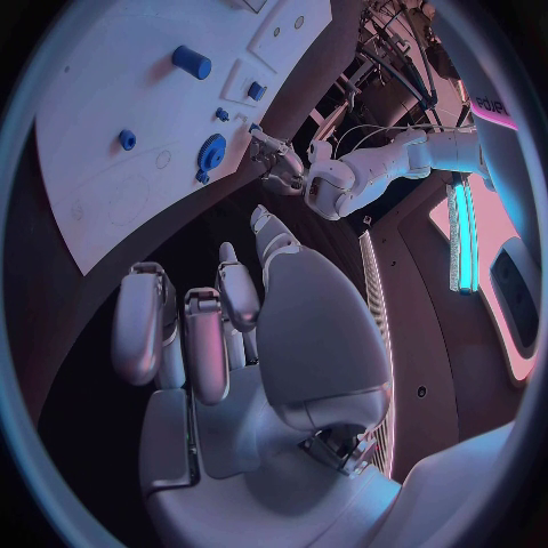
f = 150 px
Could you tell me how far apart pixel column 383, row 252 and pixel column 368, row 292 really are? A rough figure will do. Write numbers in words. Two feet.
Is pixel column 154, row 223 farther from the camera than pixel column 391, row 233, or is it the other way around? Pixel column 391, row 233.
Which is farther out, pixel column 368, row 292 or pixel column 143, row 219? Pixel column 368, row 292.
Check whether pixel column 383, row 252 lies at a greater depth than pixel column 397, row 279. Yep.
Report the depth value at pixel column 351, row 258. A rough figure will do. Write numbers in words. Six feet.
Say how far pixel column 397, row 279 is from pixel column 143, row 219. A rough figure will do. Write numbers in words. Seven feet.
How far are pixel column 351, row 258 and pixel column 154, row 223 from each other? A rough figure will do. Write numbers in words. Seven feet.
